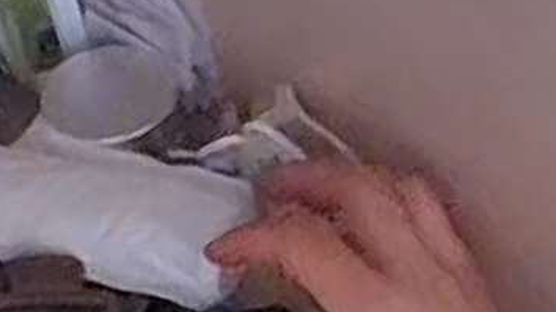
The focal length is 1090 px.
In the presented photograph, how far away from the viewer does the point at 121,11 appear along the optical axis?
46.9 cm

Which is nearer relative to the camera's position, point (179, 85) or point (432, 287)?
point (432, 287)

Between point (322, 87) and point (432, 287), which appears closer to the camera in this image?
point (432, 287)

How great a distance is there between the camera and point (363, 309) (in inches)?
13.13

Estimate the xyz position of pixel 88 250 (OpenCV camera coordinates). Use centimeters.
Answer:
(-6.8, 3.4, 40.6)

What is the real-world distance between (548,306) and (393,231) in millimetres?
76

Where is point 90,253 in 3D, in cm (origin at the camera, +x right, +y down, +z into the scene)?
(-6.8, 3.5, 40.6)

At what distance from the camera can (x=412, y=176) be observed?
1.221 feet

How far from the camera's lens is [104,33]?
0.475 metres

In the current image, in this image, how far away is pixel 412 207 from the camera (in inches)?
14.34

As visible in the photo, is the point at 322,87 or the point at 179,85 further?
the point at 179,85

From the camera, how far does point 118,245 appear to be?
0.403 metres

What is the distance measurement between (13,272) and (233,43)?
0.406 ft

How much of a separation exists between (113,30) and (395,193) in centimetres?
16.6

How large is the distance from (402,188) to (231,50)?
0.117m

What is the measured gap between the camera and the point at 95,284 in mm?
411

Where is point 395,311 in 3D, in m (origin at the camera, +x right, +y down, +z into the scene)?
(0.036, 0.047, 0.331)

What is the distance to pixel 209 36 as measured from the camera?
1.510 feet

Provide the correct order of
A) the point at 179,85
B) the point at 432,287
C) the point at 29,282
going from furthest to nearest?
the point at 179,85, the point at 29,282, the point at 432,287

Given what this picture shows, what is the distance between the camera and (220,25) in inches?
17.77

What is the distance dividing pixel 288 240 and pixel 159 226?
66 mm

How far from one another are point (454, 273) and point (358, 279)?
37mm

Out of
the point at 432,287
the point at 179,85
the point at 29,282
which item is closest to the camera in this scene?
the point at 432,287
